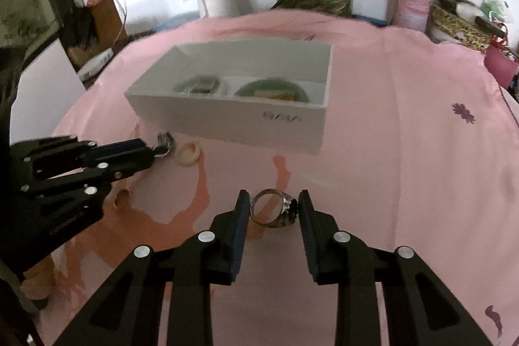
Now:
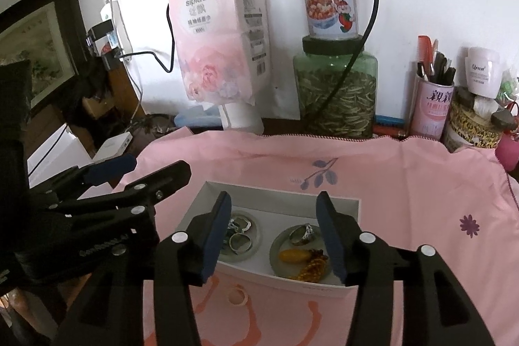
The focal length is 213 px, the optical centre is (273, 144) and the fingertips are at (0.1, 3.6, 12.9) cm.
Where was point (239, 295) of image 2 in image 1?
[191, 152]
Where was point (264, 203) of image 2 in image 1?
[233, 60]
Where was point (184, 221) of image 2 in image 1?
[145, 76]
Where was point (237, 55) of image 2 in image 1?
out of view
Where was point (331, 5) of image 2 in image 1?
out of view
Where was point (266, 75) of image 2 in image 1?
out of view
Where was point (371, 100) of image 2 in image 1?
out of view
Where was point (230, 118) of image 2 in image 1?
[208, 8]
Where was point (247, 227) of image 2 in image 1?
[212, 85]
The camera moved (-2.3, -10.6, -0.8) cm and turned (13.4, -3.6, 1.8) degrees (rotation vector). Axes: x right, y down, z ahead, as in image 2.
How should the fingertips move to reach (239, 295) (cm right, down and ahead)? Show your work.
Same point in image 1: (191, 152)
Lens distortion: too large to triangulate
Depth by eye ≈ 17.6 cm
Right of the camera ≈ -3.4 cm
Down from the camera ≈ 15.4 cm
Offset = (right, down, depth) − fingertips = (-3.4, 15.4, 17.6) − (0.1, 3.6, 12.9) = (-3.5, 11.8, 4.7) cm
Between the fingers? no
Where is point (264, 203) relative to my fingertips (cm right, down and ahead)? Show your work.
Same point in image 1: (233, 60)
Lens distortion: too large to triangulate
Depth by eye ≈ 24.5 cm
Right of the camera ≈ -1.0 cm
Down from the camera ≈ 7.1 cm
Offset = (right, down, depth) − fingertips = (-1.0, 7.1, 24.5) − (0.1, 3.6, 12.9) = (-1.1, 3.5, 11.6) cm
Between the fingers? no
